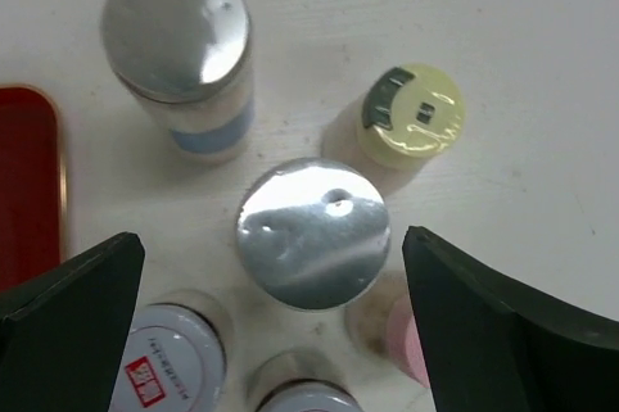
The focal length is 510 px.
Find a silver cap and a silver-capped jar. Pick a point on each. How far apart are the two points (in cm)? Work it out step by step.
Silver cap: pixel (313, 220), depth ~ 18.5 cm
Silver-capped jar: pixel (176, 25), depth ~ 19.4 cm
Gap across the image ~ 9.1 cm
Depth gap = 19.4 - 18.5 = 0.9 cm
Total distance = sqrt(gap across the image**2 + depth gap**2) = sqrt(9.1**2 + 0.9**2) = 9.1 cm
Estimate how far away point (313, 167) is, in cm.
19.0
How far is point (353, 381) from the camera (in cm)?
32.1
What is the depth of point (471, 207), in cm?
34.3
